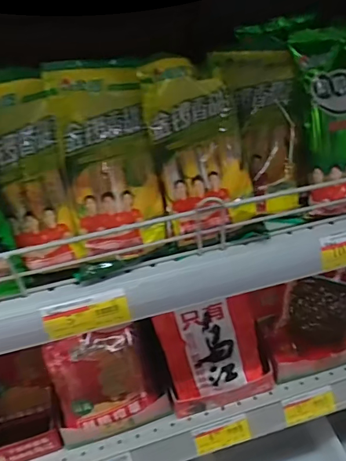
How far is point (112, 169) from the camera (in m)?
0.419
